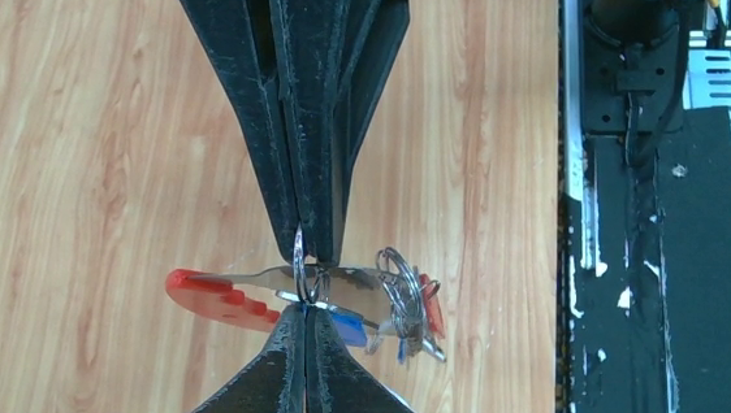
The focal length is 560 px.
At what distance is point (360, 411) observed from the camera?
80 mm

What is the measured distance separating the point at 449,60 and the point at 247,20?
39.6cm

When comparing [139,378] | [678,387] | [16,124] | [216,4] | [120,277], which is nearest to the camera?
[216,4]

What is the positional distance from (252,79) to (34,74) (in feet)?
1.666

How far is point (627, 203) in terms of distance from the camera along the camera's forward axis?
0.439m

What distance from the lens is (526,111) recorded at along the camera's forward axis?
0.470 meters

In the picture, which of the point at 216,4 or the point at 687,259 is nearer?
the point at 216,4

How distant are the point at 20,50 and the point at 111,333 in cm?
30.4

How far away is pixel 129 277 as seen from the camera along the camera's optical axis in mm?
448

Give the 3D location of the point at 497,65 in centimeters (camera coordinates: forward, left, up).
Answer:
(48.6, -10.7, 11.5)

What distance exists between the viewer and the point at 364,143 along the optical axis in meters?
0.470

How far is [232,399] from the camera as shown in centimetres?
8.2

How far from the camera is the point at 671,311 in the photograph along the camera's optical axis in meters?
0.409

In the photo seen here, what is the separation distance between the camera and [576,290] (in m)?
0.422

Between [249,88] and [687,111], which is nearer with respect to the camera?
[249,88]

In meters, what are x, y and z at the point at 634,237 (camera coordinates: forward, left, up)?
(0.431, -0.195, -0.024)

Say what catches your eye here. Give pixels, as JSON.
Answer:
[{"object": "keys", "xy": [346, 326]}, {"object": "small silver ring", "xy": [303, 279]}]

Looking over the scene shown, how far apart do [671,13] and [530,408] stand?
30.8cm
